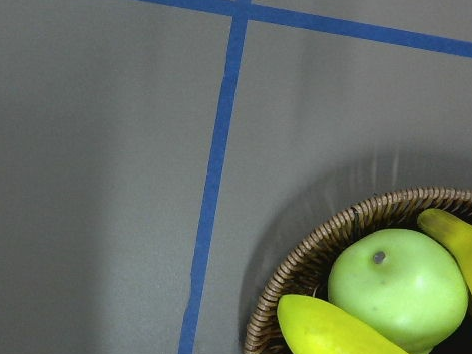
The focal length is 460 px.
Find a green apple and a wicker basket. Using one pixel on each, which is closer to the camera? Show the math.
Green apple: pixel (395, 279), depth ≈ 25.4 cm
Wicker basket: pixel (302, 272), depth ≈ 28.8 cm
Compare the depths: 25.4 < 28.8
Closer to the camera: green apple
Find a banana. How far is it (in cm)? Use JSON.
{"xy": [342, 351], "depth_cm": 23.8}
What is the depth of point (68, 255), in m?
0.308
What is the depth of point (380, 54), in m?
0.307
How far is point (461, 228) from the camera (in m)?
0.262
